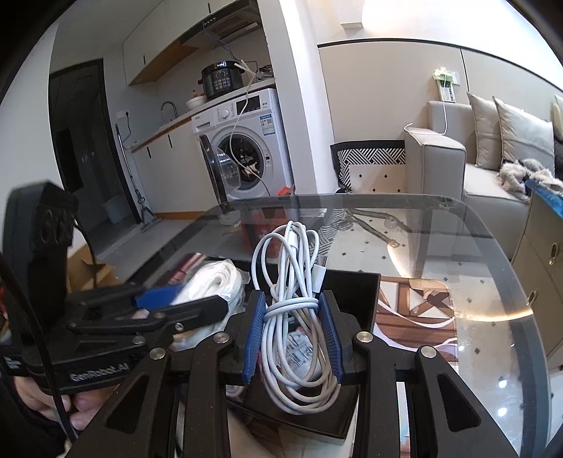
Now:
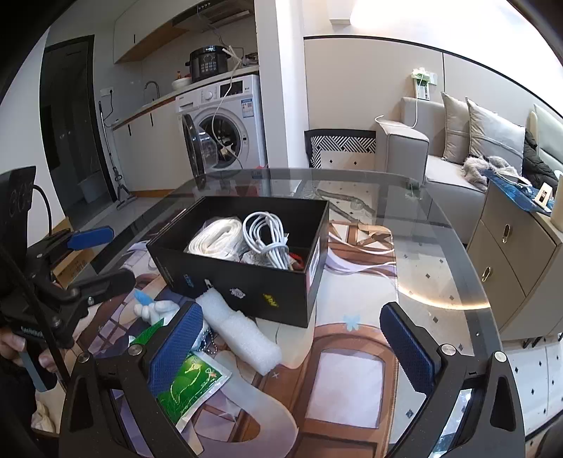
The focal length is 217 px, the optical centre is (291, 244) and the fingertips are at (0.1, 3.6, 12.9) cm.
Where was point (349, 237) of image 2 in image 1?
[399, 302]
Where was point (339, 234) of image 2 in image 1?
[387, 299]
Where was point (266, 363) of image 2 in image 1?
out of view
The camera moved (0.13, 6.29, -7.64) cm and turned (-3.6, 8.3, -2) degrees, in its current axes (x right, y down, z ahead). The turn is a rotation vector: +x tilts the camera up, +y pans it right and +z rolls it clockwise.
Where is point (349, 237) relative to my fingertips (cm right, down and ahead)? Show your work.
In image 1: (399, 302)
Lens distortion: too large to triangulate
Depth: about 30.2 cm
Right of the camera = (x - centre x) * depth / focal length = (349 - 291) * 30.2 / 217 = 8.1 cm
Down from the camera = (y - centre y) * depth / focal length = (237 - 244) * 30.2 / 217 = -1.0 cm
From the fingertips = (right, down, depth) - fingertips = (8.1, -1.0, 30.2) - (0.1, 3.6, 12.9) = (8.0, -4.6, 17.3) cm
Between the fingers? no
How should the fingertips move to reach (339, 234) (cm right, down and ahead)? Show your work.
In image 1: (387, 299)
Lens distortion: too large to triangulate
Depth: about 31.1 cm
Right of the camera = (x - centre x) * depth / focal length = (339 - 291) * 31.1 / 217 = 6.9 cm
Down from the camera = (y - centre y) * depth / focal length = (234 - 244) * 31.1 / 217 = -1.4 cm
From the fingertips = (right, down, depth) - fingertips = (6.9, -1.4, 31.1) - (0.1, 3.6, 12.9) = (6.8, -5.0, 18.2) cm
Between the fingers? no
